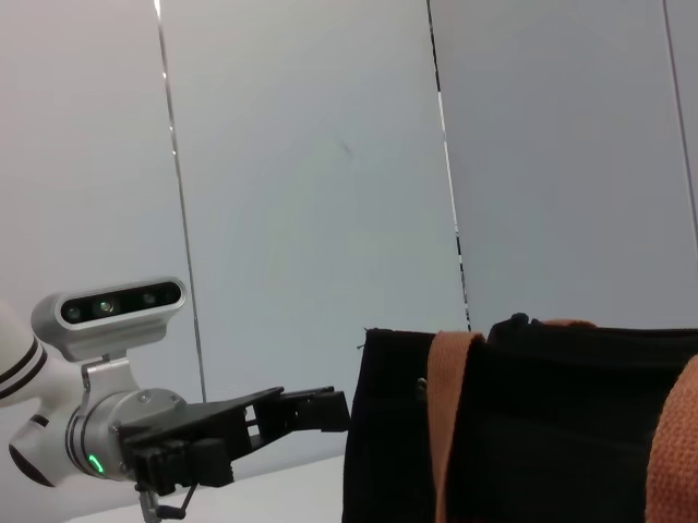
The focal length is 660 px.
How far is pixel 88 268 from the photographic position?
2.637ft

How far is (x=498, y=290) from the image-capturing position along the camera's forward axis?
36.09 inches

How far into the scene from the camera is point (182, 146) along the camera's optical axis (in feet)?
2.784

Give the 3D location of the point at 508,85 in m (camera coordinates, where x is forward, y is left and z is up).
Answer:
(0.855, -0.196, 0.229)

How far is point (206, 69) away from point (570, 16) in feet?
1.480

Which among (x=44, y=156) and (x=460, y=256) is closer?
(x=44, y=156)

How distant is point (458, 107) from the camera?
3.121ft

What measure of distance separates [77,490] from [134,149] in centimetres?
41.5

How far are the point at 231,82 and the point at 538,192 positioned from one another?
42.2 centimetres

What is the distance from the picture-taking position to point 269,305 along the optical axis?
88.1 centimetres

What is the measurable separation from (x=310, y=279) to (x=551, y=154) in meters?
0.351

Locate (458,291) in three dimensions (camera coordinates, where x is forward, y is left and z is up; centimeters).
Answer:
(98.0, -15.2, -4.3)

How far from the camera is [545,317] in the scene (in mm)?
842

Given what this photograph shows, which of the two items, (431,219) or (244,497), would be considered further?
(431,219)

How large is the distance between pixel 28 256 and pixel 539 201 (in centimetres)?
61.9

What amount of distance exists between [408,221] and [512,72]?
246 mm

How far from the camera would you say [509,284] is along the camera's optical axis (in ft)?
2.943

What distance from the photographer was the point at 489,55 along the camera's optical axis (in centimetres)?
88.3

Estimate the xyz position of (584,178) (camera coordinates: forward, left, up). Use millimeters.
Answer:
(762, -261, 97)

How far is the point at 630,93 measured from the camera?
692 millimetres
